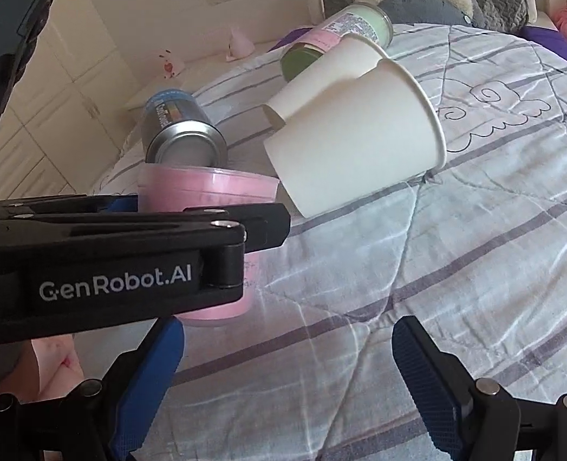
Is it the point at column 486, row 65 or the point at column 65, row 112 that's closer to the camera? the point at column 486, row 65
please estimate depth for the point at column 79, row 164 roughly 67.5 inches
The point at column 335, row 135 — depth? roughly 6.6 inches
